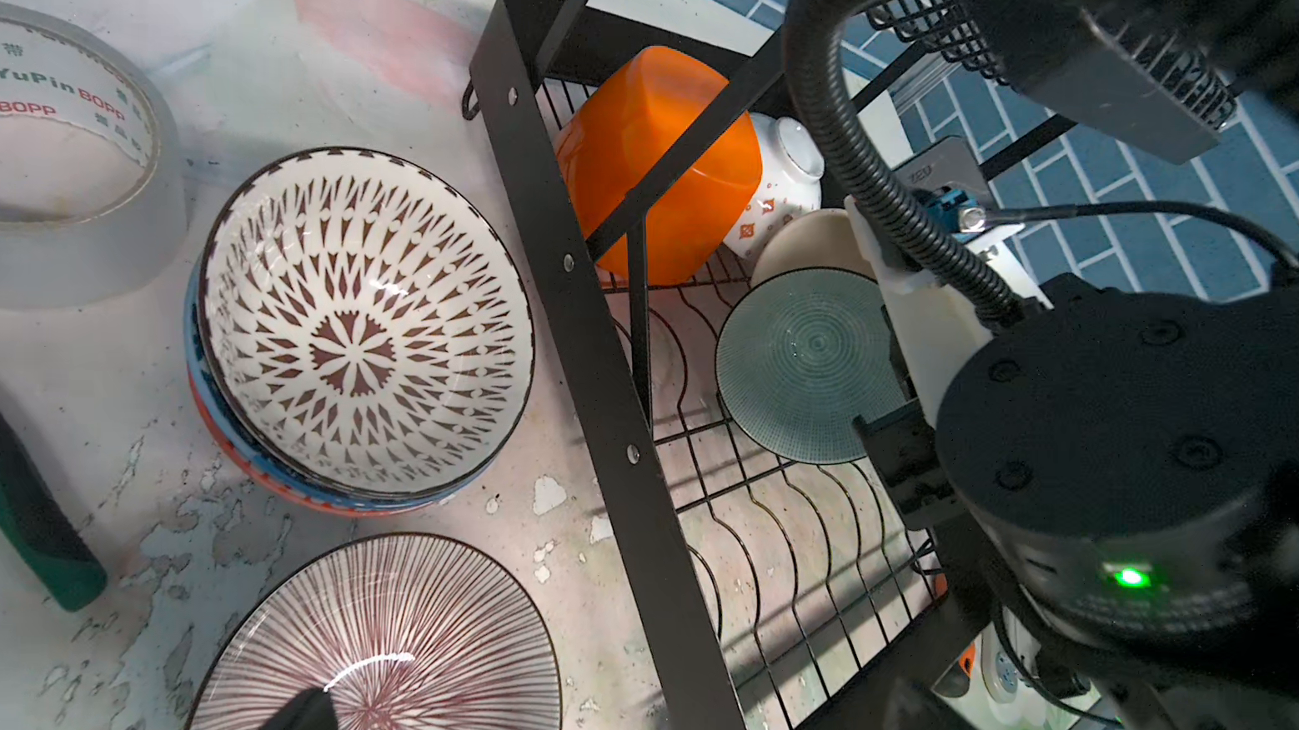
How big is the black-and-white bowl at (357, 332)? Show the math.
Real size: about 11.8 cm
Edges: (294, 491), (431, 173)
Apparent size = sqrt((431 - 294)^2 + (491 - 173)^2) = 346 px
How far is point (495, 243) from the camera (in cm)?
23.1
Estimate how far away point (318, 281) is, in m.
0.219
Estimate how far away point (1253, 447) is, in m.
0.094
